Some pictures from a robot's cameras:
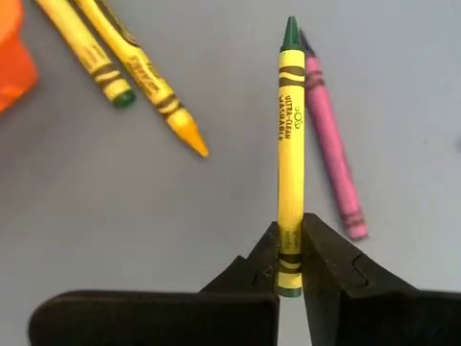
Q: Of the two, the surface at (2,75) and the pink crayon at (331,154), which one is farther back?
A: pink crayon at (331,154)
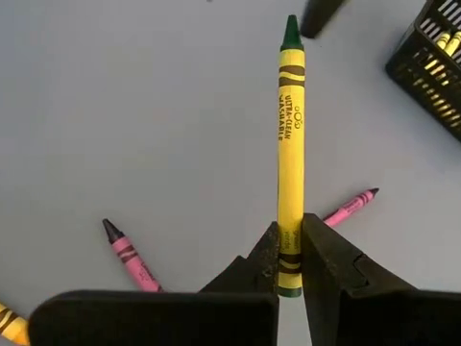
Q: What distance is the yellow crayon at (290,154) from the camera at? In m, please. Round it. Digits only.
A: 0.10
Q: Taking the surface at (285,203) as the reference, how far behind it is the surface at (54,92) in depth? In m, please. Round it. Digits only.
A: 0.09
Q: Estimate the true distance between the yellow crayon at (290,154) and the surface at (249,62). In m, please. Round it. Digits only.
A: 0.16
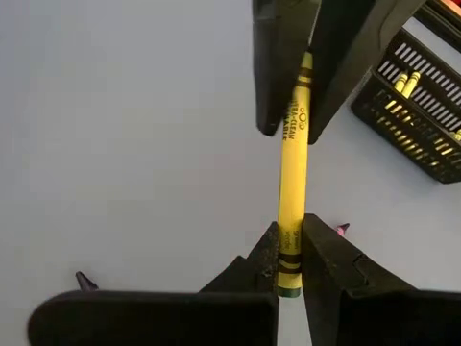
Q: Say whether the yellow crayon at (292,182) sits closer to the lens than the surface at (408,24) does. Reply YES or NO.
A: YES
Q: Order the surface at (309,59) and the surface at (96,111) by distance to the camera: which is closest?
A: surface at (309,59)
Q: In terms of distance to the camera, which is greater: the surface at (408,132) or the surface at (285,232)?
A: surface at (408,132)
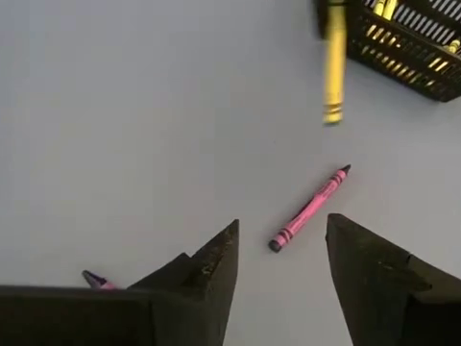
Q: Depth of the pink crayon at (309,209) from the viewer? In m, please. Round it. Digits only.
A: 0.21
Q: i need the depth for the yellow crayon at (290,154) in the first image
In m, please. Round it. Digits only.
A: 0.10
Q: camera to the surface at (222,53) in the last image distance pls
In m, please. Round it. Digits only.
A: 0.26
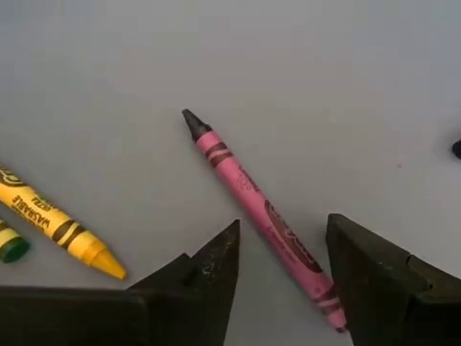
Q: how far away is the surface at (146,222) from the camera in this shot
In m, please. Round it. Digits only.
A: 0.11
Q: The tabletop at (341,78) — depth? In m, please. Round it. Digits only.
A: 0.13
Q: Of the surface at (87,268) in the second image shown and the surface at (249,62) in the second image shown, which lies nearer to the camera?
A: surface at (87,268) in the second image shown
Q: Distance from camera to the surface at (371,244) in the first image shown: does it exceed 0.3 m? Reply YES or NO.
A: NO
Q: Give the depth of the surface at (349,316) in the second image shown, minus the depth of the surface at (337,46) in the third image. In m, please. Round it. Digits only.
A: -0.04
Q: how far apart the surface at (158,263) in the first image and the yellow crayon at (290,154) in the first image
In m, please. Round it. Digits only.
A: 0.07
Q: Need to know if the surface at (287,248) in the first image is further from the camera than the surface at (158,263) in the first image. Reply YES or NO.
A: NO
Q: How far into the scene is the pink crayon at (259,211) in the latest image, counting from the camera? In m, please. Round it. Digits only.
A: 0.11
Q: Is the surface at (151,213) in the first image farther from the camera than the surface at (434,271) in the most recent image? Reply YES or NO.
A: YES
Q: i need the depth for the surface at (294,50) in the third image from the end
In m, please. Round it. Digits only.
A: 0.09
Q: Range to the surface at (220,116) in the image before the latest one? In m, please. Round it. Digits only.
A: 0.24
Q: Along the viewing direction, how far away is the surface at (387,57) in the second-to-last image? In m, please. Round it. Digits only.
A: 0.27
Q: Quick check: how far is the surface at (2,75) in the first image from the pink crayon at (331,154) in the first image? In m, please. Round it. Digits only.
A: 0.12
